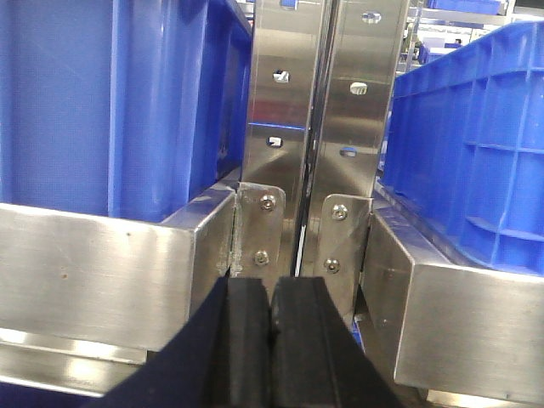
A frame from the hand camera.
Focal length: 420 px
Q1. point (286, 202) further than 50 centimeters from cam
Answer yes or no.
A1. no

